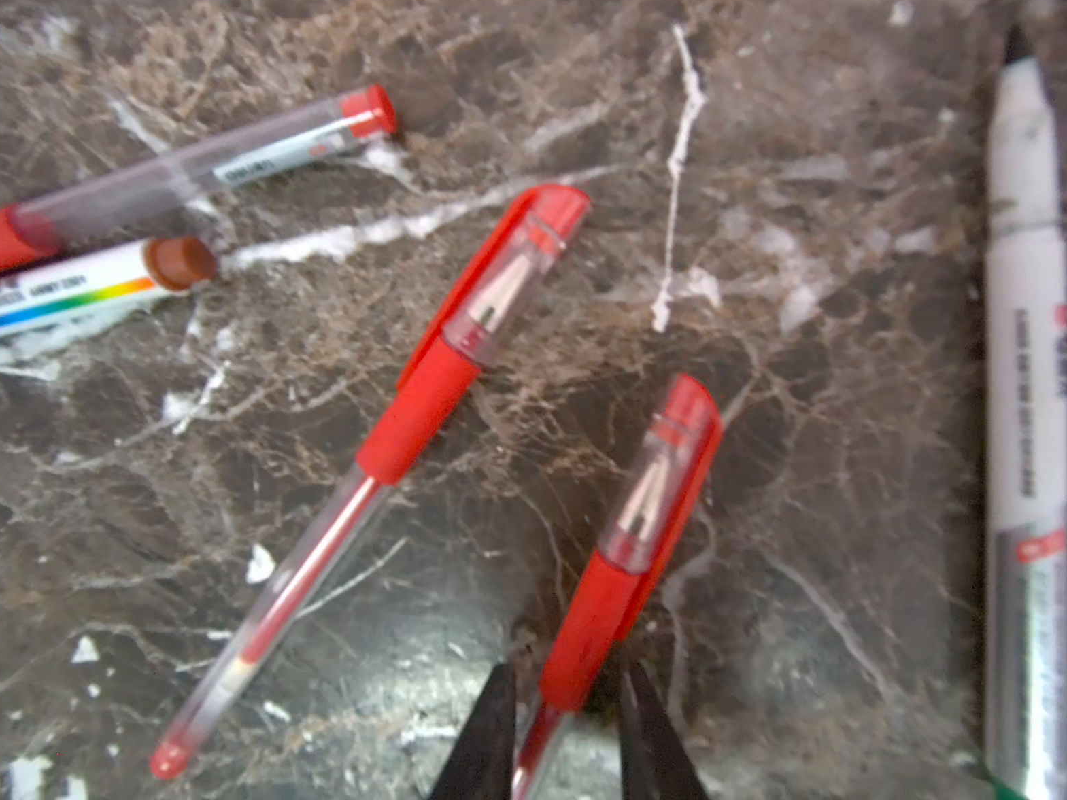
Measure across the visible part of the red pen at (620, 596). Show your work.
Real span ≈ 1.4 cm
Edge pixels: (581, 579), (643, 606)
Apparent span = √((643 − 581)² + (606 − 579)²) = 68 px
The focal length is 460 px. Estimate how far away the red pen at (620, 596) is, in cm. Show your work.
Distance from the camera = focal length × real span ÷ apparent span = 460 × 1.4 ÷ 68 = 9.5 cm
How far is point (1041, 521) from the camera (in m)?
0.079
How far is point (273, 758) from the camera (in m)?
0.108
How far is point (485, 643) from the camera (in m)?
0.101
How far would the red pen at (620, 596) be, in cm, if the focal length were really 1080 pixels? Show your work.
Distance from the camera = focal length × real span ÷ apparent span = 1080 × 1.4 ÷ 68 = 22.2 cm
